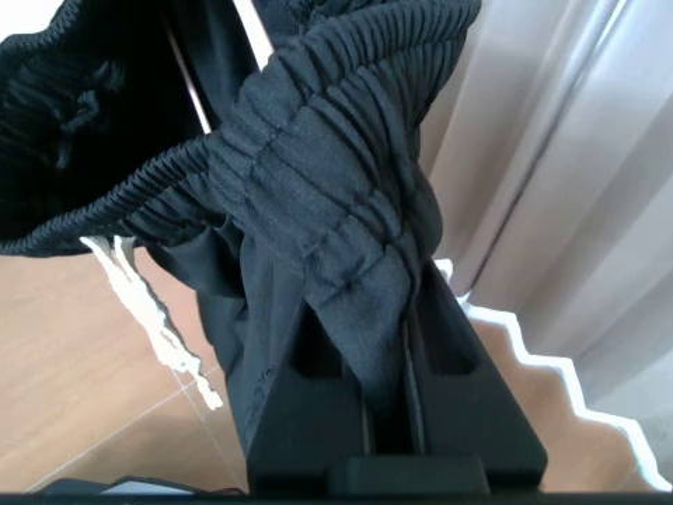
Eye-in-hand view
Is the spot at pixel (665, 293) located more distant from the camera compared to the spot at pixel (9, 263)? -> no
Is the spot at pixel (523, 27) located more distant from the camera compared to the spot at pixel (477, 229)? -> no
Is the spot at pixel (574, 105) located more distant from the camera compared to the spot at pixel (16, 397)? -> no
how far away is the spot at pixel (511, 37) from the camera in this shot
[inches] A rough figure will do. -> 35 inches
